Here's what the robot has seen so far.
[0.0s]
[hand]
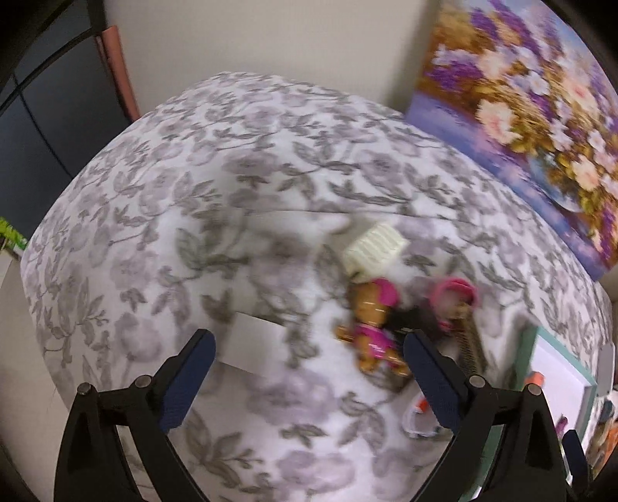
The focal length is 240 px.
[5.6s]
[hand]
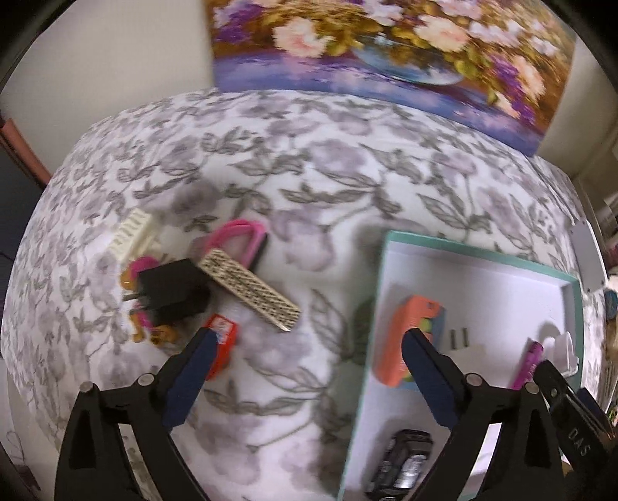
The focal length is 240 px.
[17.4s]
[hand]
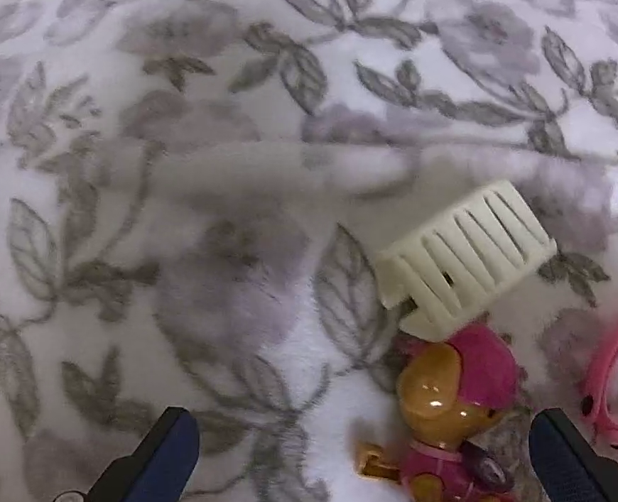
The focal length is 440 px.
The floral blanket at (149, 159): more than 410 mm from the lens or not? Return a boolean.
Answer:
false
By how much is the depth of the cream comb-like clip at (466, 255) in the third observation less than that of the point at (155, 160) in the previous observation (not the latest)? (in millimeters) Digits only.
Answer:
142
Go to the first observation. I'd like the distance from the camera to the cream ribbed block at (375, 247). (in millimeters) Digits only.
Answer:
183
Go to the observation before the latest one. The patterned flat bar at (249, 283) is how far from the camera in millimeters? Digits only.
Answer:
164
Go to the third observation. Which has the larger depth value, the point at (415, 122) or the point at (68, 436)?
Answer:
point at (415, 122)
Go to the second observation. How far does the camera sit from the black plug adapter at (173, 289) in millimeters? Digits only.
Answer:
153
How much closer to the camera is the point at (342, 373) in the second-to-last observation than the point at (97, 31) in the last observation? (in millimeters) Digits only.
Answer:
52
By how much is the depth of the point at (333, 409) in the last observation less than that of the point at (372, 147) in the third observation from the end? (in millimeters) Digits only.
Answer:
156
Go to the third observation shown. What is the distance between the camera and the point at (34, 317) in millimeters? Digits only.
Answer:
160
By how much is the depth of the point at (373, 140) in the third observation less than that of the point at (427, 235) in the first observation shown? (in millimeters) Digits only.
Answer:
58
